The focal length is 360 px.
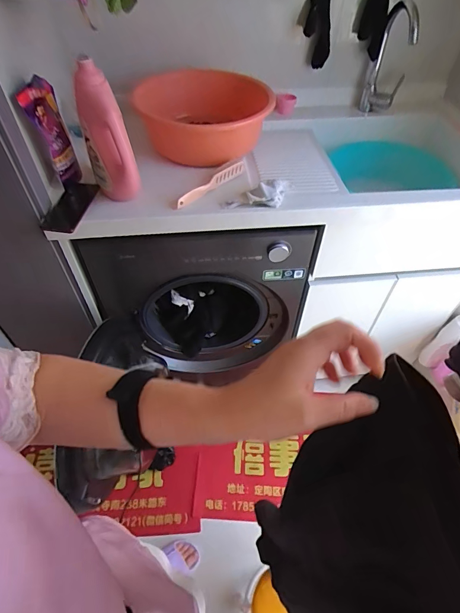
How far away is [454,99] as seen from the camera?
130.9 centimetres

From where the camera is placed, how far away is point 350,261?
1.031m

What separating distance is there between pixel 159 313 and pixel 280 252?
53.3 cm

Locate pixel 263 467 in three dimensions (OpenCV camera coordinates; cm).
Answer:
(12.2, 58.6, 132.3)

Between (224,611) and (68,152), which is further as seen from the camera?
(224,611)

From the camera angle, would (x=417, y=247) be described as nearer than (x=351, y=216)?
No

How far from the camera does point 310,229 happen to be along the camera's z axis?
0.886 metres

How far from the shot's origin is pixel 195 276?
3.260ft

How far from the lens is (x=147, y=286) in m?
0.954

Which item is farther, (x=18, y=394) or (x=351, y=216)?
(x=351, y=216)

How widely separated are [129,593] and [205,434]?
222 mm

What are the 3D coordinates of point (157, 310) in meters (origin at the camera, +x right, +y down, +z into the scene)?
(-0.250, 0.015, 1.253)

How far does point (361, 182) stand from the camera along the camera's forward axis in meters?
1.160

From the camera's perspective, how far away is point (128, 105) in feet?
3.131

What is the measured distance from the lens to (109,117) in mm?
669

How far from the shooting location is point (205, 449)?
135.9 centimetres

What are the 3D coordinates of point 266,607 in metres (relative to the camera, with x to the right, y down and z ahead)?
(0.096, 0.790, 0.953)

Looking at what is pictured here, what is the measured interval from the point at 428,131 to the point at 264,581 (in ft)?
4.768

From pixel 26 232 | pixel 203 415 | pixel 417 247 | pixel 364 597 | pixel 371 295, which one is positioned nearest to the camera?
pixel 203 415

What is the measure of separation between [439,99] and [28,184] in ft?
4.538

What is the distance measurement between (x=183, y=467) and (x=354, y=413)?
119.5 centimetres

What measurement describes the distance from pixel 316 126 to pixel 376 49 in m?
0.278

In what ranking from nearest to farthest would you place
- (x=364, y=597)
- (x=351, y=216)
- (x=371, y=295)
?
1. (x=364, y=597)
2. (x=351, y=216)
3. (x=371, y=295)
